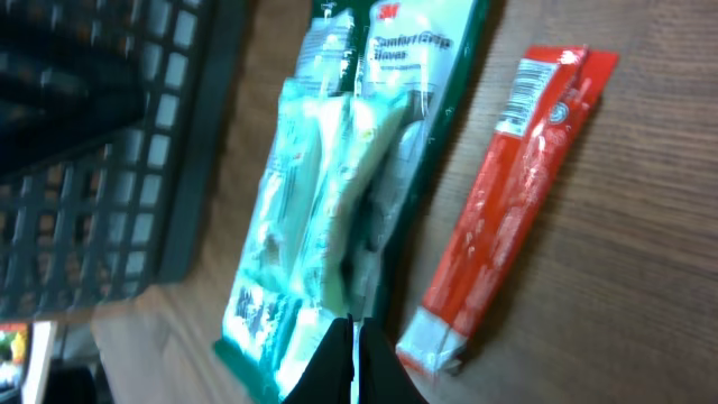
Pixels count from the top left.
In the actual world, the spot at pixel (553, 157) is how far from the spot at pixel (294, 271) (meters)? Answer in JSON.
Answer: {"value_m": 0.130}
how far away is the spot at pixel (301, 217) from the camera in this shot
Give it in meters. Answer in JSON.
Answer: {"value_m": 0.184}
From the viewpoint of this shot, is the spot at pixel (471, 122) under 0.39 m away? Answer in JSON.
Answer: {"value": true}
